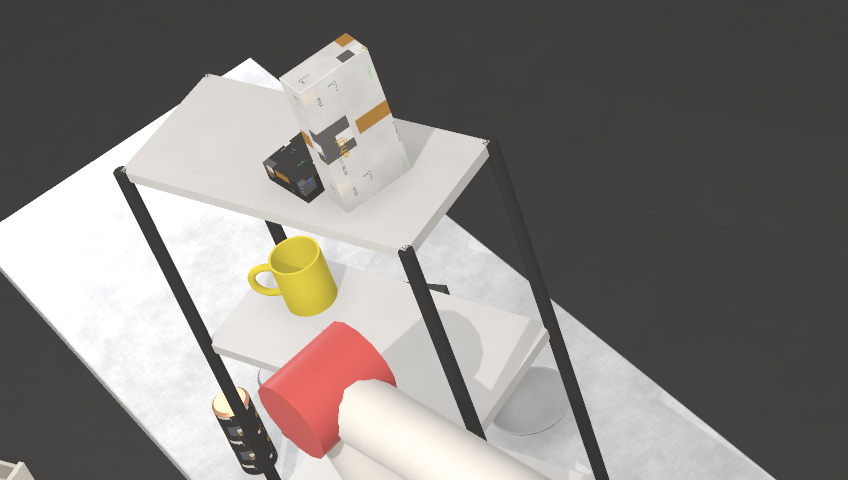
I'd like the distance from the camera to the bowl at (x=534, y=403). Round it.
Answer:
The depth is 2.9m.
What's the depth to the box at (x=346, y=122)? Round it.
Answer:
That's 2.3m.
How distant is the surface at (x=214, y=185) from the bowl at (x=534, y=403)? Round it.
Answer:
roughly 0.7m
If I'm looking through this camera, how far away is the mug at (x=298, y=276)? Round it.
Answer:
Around 2.7m.
Give me the depth of the surface at (x=291, y=402). Round it.
Answer:
About 2.3m.
Straight-line distance, the mug at (x=298, y=276) to the box at (x=346, y=122)? Round it.
Answer:
About 0.4m, straight-line.
what is distance of the surface at (x=543, y=385) to the camera
Round it.
Answer:
Somewhere near 2.9m.
distance from camera to the surface at (x=500, y=289)? Round it.
Answer:
3.1m or so.
